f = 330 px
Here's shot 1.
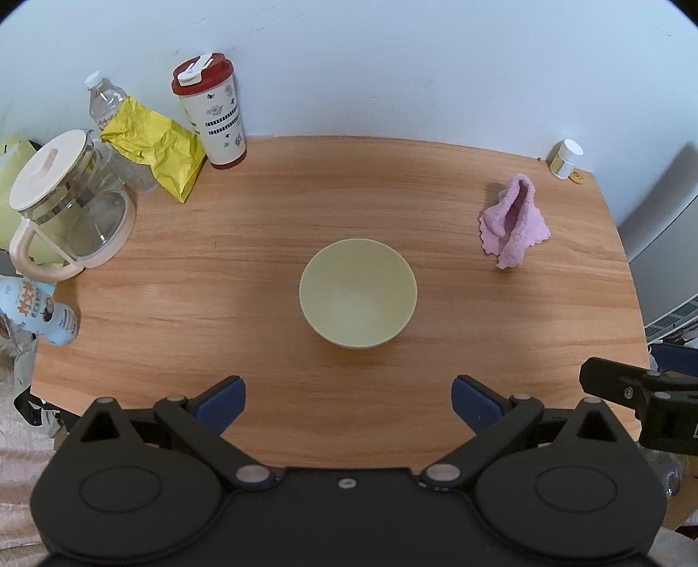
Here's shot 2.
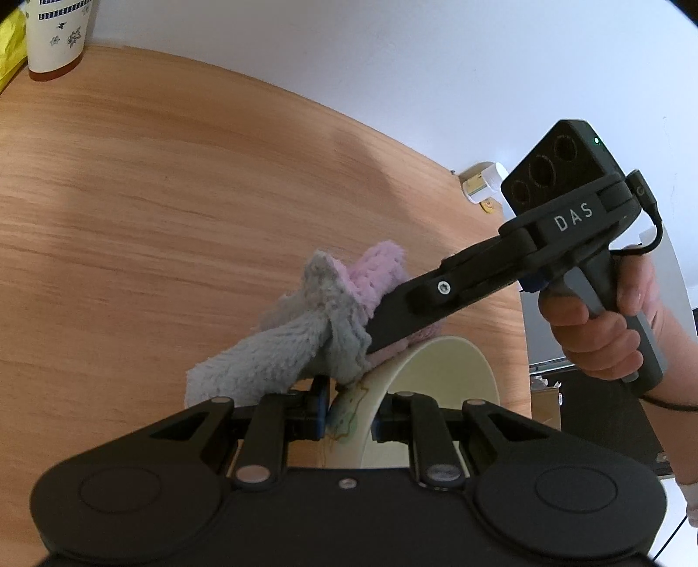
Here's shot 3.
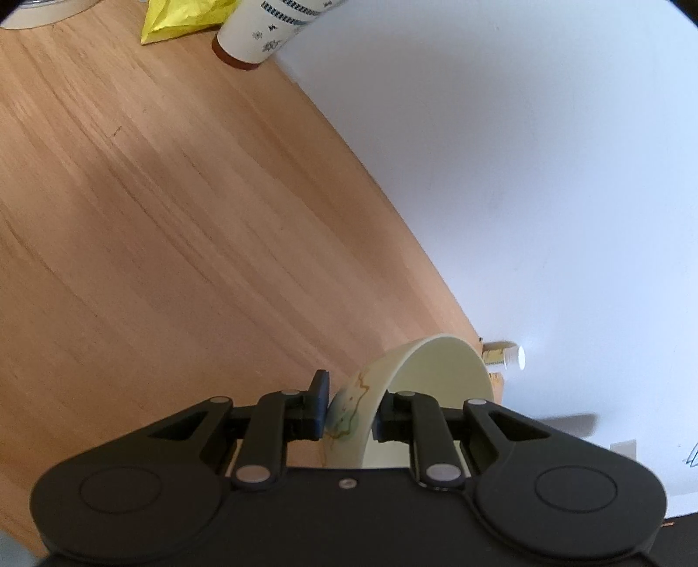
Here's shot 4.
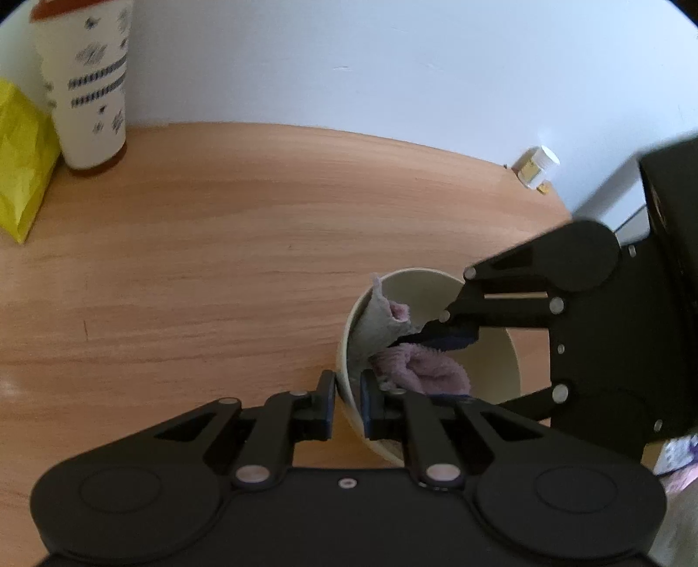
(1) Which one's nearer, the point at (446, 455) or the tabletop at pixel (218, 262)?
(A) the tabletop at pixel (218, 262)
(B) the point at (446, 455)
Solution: B
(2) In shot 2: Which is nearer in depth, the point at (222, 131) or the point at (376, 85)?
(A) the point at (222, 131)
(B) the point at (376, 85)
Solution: A
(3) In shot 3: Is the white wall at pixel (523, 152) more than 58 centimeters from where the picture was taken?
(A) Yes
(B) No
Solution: B
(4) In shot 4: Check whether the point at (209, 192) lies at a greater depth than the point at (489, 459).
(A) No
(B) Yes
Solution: B
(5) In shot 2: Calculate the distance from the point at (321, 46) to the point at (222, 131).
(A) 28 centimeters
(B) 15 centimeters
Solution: B
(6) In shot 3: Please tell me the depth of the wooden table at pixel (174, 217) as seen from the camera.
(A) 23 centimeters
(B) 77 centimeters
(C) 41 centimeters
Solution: A
